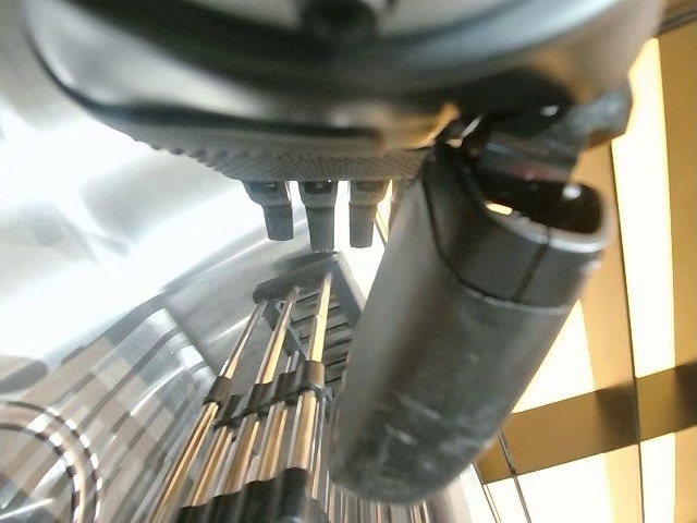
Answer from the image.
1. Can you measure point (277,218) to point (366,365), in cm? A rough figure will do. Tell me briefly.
As the crow flies, point (277,218) to point (366,365) is 11 cm.
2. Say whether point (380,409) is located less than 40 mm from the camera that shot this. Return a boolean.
False
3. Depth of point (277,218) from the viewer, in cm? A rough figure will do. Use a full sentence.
From where the picture was taken, point (277,218) is about 16 cm away.
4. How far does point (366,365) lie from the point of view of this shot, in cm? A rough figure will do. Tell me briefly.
Point (366,365) has a depth from the camera of 7 cm.
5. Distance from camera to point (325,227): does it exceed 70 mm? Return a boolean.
True
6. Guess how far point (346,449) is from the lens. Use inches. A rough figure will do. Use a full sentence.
From the viewpoint of this photo, point (346,449) is 3 in away.
